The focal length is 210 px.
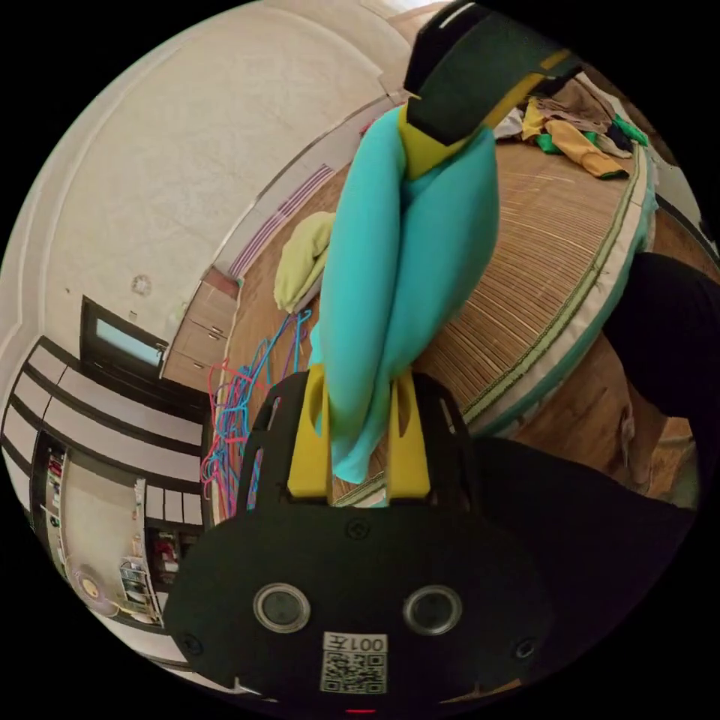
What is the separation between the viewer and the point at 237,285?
1.650 meters

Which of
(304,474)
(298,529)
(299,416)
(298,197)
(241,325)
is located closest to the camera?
(298,529)

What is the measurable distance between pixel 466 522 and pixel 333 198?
1.352m

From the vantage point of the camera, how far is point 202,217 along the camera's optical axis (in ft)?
3.980

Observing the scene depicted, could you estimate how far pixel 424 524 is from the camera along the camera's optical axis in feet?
0.152

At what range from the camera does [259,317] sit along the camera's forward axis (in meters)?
0.822

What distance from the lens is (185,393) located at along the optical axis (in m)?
2.221

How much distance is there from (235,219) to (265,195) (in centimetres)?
32.8

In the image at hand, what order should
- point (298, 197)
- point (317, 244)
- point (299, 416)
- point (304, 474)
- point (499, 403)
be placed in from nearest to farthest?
point (304, 474) < point (299, 416) < point (499, 403) < point (317, 244) < point (298, 197)

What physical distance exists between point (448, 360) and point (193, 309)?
1.892 meters

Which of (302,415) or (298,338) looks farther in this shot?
(298,338)

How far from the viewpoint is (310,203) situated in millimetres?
1320

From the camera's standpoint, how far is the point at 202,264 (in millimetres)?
1476

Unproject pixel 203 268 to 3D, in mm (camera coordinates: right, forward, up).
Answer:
(-1493, 1498, 894)

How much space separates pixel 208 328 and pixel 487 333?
1.962m

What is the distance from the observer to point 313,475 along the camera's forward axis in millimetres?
65

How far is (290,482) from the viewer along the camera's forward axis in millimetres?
62

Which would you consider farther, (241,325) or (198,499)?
(198,499)

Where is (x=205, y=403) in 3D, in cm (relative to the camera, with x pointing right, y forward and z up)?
(-222.1, 243.5, -53.2)

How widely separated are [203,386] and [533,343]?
2.470 meters

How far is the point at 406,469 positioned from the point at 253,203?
2.111m

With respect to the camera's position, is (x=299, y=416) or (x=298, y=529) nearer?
(x=298, y=529)

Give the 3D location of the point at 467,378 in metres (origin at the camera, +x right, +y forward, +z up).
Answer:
(0.109, 0.209, -0.014)
